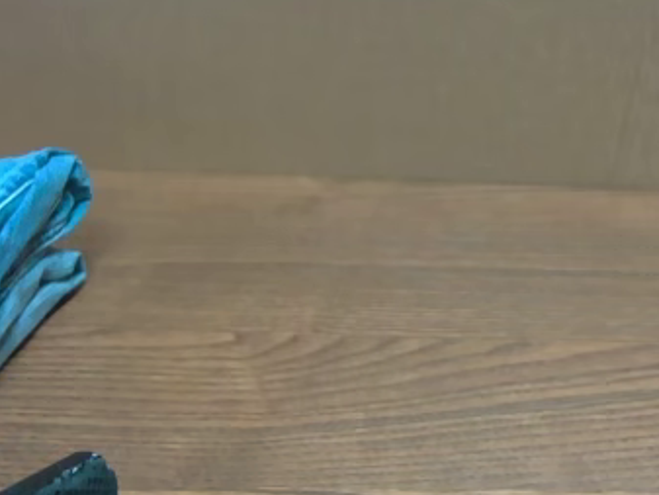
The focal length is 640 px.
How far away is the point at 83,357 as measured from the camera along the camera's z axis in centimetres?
39.3

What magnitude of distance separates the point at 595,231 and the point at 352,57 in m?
0.263

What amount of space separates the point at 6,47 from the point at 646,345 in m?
0.576

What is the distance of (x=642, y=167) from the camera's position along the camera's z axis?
593 millimetres

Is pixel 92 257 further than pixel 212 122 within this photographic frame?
No

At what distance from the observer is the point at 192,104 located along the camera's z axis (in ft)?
1.988

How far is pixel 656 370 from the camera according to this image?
362 mm

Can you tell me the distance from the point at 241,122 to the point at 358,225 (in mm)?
162

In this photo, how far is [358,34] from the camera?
562 mm

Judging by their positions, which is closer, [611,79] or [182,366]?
[182,366]

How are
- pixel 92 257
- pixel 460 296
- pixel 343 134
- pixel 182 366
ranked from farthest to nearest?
pixel 343 134
pixel 92 257
pixel 460 296
pixel 182 366

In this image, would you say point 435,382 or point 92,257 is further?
point 92,257

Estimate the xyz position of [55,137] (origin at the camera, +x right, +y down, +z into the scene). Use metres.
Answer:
(-0.251, -0.101, 0.634)

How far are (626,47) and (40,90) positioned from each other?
529mm

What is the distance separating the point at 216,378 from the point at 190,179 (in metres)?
0.292

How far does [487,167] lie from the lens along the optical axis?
1.994 ft

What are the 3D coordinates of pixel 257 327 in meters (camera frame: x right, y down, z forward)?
(-0.044, 0.051, 0.413)

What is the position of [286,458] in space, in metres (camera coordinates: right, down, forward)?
(-0.020, 0.104, 0.317)

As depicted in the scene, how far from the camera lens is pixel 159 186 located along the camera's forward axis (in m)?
0.609

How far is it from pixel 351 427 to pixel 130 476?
0.108 metres

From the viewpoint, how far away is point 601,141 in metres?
0.585

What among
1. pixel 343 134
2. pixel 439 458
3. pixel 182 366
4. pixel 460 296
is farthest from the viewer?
pixel 343 134

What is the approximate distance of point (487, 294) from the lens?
44.1 cm
